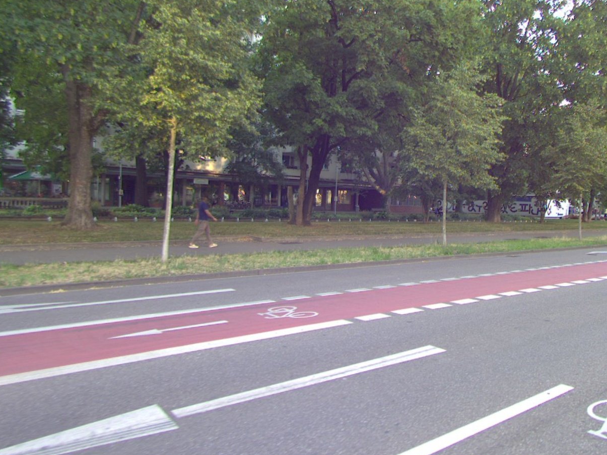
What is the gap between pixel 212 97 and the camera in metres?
10.8

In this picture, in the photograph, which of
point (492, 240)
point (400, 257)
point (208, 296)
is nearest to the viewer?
point (208, 296)

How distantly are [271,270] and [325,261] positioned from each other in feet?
5.78

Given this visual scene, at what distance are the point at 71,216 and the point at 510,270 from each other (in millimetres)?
14336

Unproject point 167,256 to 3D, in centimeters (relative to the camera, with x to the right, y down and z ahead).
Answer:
(-352, 74, 1360)

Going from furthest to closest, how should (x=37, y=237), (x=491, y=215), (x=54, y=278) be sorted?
(x=491, y=215) > (x=37, y=237) > (x=54, y=278)

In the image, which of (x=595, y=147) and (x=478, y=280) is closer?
(x=478, y=280)

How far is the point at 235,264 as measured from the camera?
1223cm

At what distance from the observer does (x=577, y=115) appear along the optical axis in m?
26.3

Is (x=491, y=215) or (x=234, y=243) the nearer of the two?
(x=234, y=243)

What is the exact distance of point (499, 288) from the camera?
9.31 m

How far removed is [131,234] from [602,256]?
1591cm

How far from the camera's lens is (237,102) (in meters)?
12.1

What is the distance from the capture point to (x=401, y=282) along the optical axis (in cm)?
1028

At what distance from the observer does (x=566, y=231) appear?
2906 cm

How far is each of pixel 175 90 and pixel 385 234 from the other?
43.0 ft

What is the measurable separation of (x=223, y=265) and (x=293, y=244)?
5.62 m

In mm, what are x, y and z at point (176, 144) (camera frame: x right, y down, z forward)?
(-2798, -1768, 11362)

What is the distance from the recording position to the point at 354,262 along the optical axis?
44.2 ft

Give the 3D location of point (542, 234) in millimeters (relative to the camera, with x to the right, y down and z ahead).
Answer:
(13483, 385, 27010)

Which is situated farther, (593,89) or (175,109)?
(593,89)

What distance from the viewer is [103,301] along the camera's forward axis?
8.26 metres

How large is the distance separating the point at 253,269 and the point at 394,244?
7.93 m
